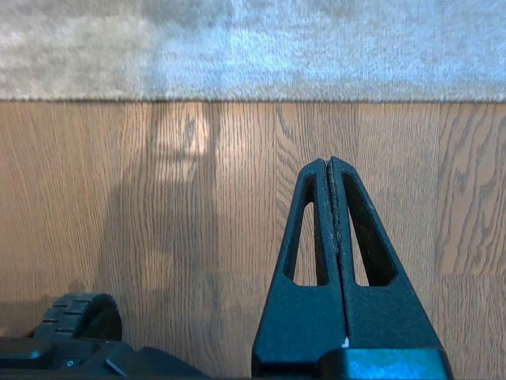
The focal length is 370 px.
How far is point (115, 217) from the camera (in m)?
0.583
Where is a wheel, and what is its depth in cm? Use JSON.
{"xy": [81, 316], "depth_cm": 49.0}
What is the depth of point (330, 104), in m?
0.559
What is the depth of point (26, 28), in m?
0.549
